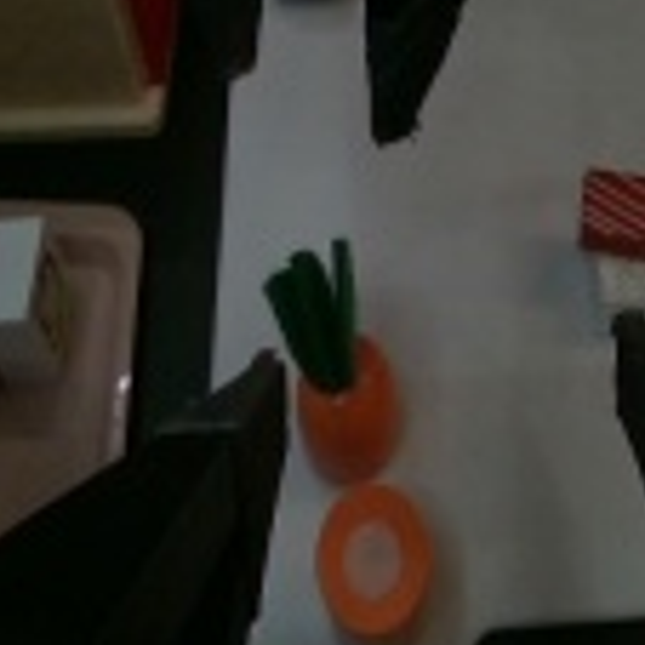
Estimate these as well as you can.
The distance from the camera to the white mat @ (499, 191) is 0.390 m.
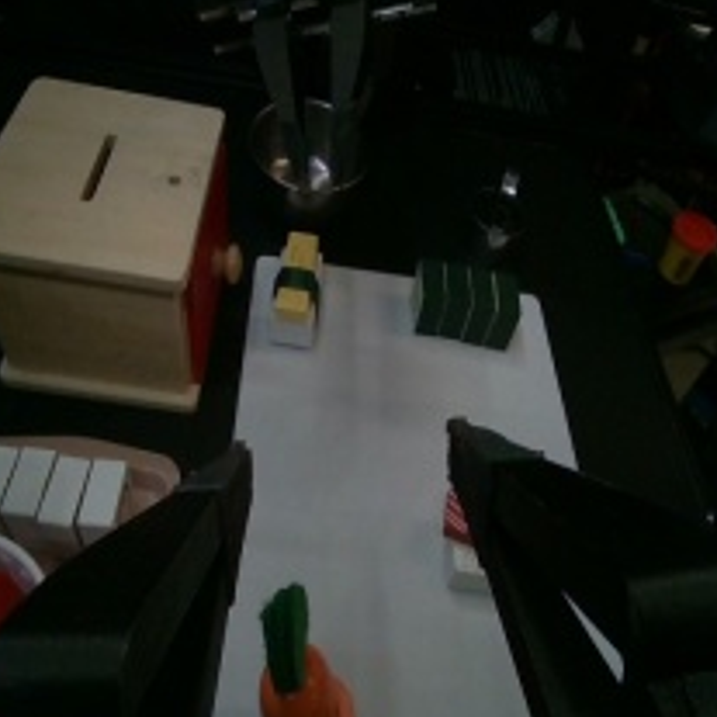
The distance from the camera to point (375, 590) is 0.365 m.
